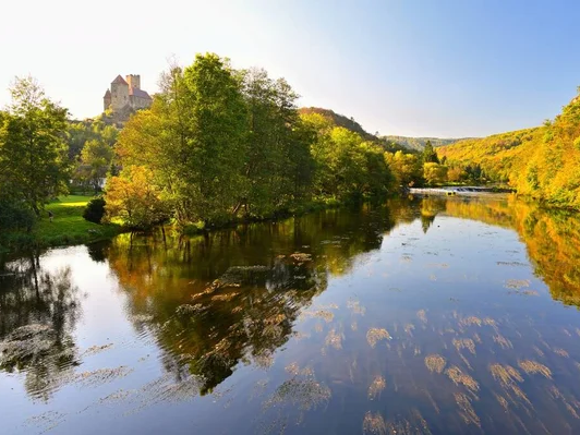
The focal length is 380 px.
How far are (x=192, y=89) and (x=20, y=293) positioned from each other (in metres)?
22.9

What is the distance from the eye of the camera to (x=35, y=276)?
22348 mm

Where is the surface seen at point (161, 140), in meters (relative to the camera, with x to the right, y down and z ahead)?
(-11.66, -7.06, 34.40)

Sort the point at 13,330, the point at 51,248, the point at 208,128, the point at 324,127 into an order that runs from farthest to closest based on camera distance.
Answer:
the point at 324,127
the point at 208,128
the point at 51,248
the point at 13,330

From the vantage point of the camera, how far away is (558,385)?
36.8ft

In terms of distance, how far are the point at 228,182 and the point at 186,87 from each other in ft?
31.6

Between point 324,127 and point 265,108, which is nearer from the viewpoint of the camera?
point 265,108

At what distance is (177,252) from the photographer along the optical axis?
1137 inches

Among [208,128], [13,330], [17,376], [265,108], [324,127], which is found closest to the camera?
[17,376]

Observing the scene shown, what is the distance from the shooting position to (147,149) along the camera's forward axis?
118 feet

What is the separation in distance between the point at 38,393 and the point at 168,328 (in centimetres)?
480

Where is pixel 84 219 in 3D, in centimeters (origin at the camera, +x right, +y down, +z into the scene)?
(-2063, 21, 3791)

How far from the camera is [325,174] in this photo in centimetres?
7127

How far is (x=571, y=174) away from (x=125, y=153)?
188 ft

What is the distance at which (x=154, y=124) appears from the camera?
3465 cm

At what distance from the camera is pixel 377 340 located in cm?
1423

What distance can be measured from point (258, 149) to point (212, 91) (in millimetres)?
10617

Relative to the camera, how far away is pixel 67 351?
13.2 metres

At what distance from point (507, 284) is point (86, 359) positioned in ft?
70.3

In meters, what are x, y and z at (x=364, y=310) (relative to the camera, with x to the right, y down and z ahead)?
(3.45, 4.28, 17.50)

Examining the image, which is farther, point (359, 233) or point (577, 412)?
point (359, 233)

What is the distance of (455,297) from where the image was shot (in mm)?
19432

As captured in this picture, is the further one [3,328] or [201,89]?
[201,89]
